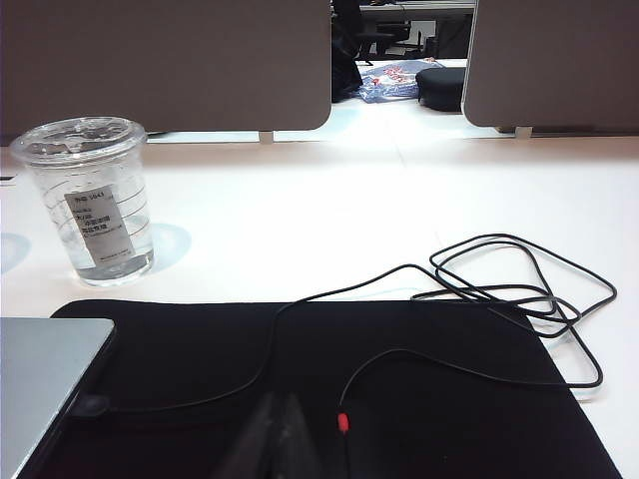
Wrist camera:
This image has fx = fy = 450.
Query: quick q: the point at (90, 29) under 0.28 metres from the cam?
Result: No
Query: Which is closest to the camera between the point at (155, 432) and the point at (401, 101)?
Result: Going with the point at (155, 432).
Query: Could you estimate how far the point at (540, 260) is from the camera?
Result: The camera is 0.418 metres from the point at (540, 260).
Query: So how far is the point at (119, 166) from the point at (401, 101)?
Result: They're about 0.727 metres apart.
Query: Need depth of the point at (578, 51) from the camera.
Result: Maybe 0.644 metres.
